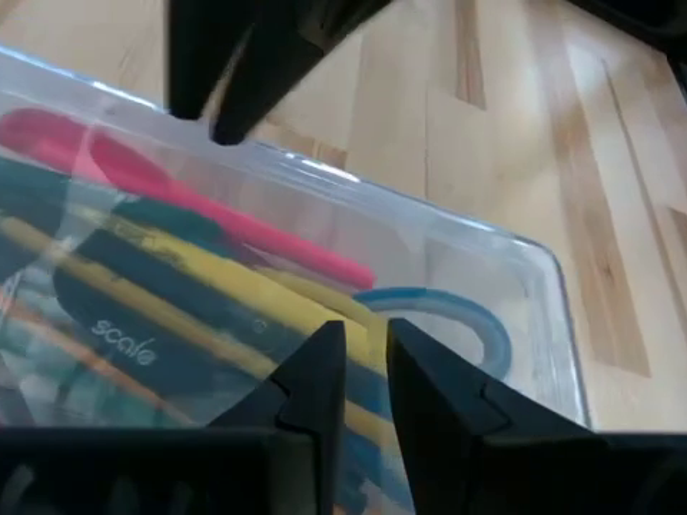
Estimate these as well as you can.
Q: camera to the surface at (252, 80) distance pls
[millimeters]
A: around 120 millimeters
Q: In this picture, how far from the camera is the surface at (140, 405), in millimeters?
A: around 137 millimeters
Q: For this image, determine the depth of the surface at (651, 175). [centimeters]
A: around 33.8 centimeters
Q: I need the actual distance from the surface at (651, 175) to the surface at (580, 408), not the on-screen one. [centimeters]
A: around 21.7 centimeters
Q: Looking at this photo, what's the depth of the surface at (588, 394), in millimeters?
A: around 212 millimeters
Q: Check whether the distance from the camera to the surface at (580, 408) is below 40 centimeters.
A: yep
